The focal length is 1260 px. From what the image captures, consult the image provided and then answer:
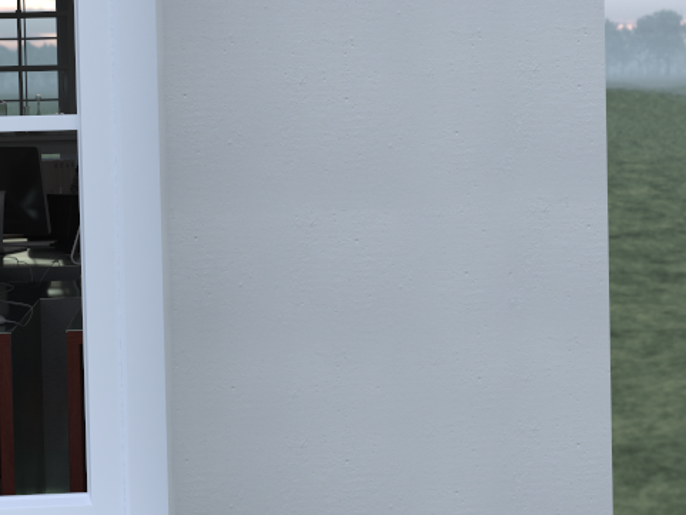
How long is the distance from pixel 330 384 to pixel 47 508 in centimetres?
47

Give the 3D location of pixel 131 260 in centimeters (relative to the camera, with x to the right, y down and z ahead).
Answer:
(-31, 0, 184)

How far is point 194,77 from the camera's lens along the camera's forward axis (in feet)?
6.40

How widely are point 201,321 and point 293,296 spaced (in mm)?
149

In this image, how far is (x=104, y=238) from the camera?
185cm

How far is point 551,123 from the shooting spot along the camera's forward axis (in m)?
2.01

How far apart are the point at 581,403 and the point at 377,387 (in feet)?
1.09

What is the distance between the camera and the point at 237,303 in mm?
2004

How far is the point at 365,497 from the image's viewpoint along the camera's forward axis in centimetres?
206

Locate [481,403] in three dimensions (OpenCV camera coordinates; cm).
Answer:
(22, 23, 206)

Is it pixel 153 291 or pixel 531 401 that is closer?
pixel 153 291

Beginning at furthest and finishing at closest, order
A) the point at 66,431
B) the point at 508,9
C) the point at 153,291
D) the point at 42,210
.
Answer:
the point at 42,210
the point at 66,431
the point at 508,9
the point at 153,291

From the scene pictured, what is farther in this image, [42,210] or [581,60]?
[42,210]

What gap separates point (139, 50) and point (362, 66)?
1.21 feet

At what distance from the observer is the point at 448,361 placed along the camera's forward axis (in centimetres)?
205

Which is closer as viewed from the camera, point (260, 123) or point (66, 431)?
point (260, 123)

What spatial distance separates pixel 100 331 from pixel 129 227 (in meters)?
0.16

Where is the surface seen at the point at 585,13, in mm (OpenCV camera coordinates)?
(387, -388, 1998)

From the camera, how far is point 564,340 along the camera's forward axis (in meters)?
2.06

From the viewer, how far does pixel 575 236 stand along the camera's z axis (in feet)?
6.70

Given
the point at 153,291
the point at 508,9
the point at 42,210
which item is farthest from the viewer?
the point at 42,210

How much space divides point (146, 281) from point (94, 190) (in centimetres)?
15

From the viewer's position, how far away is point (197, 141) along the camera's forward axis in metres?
1.96
